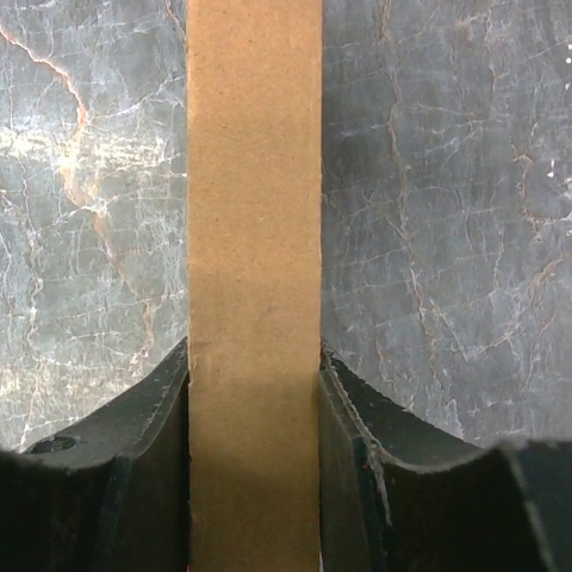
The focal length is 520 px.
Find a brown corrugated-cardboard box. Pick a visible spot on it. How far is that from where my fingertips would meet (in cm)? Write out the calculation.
Where the fingertips would meet: at (254, 345), depth ≈ 15.0 cm
Brown corrugated-cardboard box: at (253, 38), depth ≈ 10.6 cm
Forward = object depth − fingertip depth = 10.6 − 15.0 = -4.4 cm
Right of the fingertips ≈ 0.0 cm
Down from the fingertips ≈ -6.8 cm
Distance = √(forward² + right² + down²) = √((-4.4)² + 0.0² + (-6.8)²) = 8.1 cm
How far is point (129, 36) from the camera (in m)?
0.252
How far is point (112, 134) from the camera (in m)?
0.250
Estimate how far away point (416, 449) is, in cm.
7.0
